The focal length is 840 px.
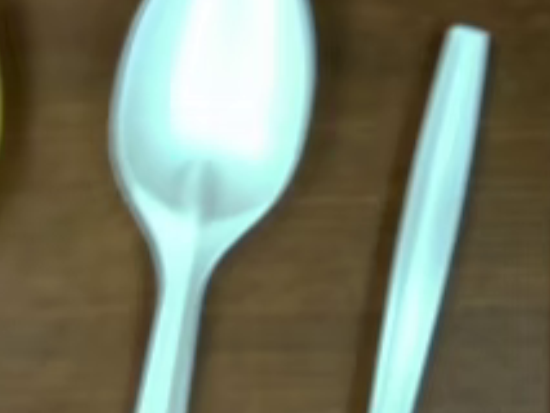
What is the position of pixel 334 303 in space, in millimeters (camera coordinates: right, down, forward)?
(13, 21, 177)

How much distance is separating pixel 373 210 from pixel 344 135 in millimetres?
17

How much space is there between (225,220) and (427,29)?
0.200ft

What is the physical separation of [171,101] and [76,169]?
0.024m

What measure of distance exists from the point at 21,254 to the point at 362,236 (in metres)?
0.071

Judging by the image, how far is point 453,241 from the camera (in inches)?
7.14

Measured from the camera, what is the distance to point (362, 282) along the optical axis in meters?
0.178

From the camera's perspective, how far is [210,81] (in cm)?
16.5

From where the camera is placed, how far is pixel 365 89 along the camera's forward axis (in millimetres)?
181

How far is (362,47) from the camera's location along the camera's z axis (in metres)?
0.181

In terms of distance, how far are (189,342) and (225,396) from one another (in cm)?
1.4

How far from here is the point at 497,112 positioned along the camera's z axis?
0.609ft

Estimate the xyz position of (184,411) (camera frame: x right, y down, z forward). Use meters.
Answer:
(-0.019, 0.043, 0.170)

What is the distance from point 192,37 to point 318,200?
4.2 cm

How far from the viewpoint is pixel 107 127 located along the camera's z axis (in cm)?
17.2

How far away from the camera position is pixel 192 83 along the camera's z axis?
6.50 inches

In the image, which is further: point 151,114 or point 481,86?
point 481,86

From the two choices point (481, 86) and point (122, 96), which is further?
point (481, 86)

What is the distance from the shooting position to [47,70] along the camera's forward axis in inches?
6.72

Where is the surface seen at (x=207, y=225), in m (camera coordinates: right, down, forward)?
(-0.013, 0.004, 0.166)
